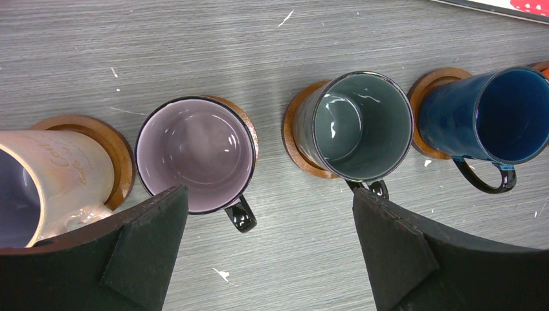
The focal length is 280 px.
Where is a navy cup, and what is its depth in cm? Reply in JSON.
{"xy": [483, 120], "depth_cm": 32.3}
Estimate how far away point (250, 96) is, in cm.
30.2
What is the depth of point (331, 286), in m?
0.340
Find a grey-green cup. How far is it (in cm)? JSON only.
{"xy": [353, 120], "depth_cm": 31.1}
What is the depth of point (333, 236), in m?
0.334
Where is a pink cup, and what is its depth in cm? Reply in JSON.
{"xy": [195, 147], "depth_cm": 29.1}
